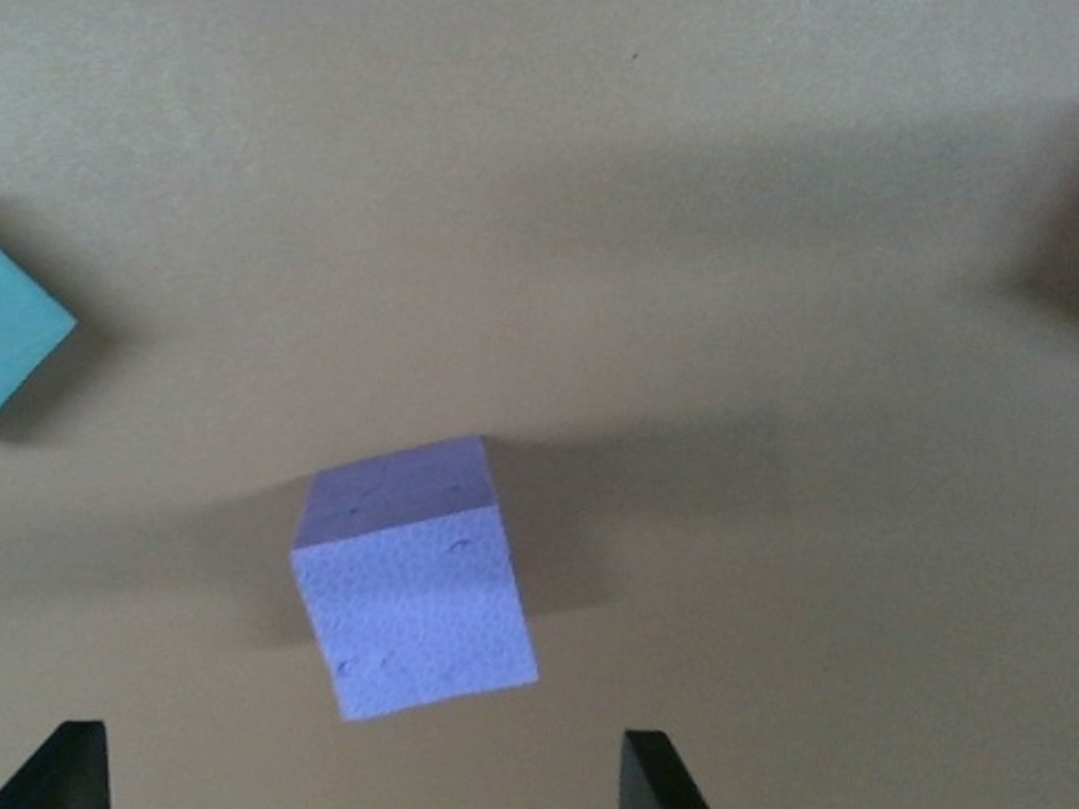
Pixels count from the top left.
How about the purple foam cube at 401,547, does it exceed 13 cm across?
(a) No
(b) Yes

(a) No

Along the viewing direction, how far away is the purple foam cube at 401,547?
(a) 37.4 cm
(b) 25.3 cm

(b) 25.3 cm

